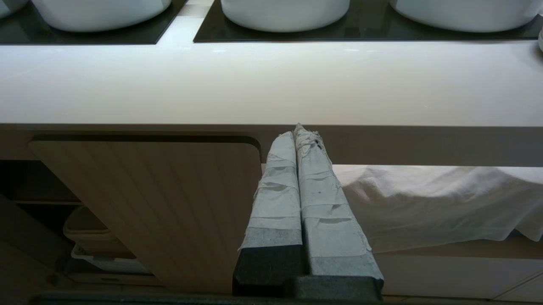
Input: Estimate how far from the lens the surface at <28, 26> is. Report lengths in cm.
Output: Around 66.0 cm.
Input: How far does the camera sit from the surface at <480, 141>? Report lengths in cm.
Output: Around 38.5 cm.
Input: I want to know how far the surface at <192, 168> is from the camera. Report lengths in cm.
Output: Around 46.2 cm.
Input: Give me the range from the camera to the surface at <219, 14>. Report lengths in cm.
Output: Around 66.7 cm.
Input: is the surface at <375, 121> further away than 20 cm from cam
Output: Yes.
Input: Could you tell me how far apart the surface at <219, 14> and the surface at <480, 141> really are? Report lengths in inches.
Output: Around 24.0 in.
